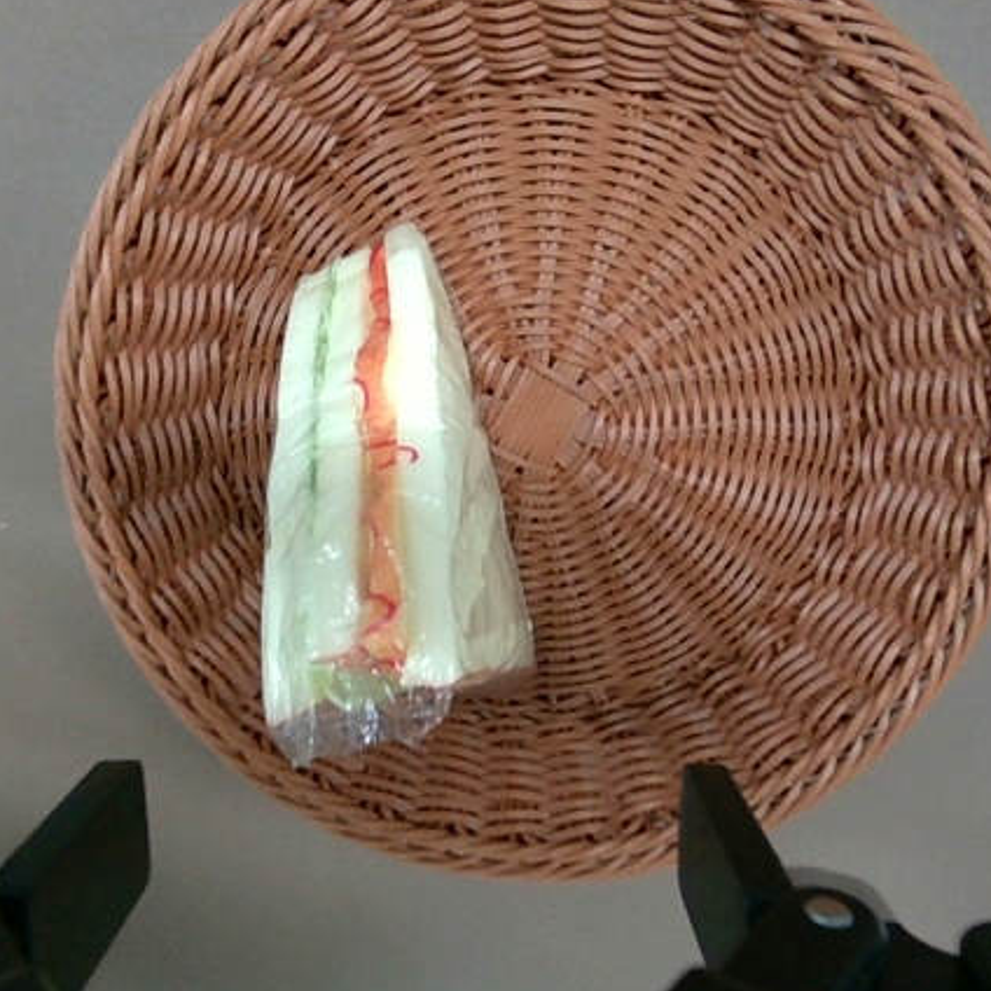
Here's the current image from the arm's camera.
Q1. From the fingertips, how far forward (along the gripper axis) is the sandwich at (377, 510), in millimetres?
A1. 68

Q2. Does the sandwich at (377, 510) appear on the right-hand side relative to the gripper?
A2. no

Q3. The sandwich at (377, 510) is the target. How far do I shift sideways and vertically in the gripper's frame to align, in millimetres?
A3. left: 15; up: 36

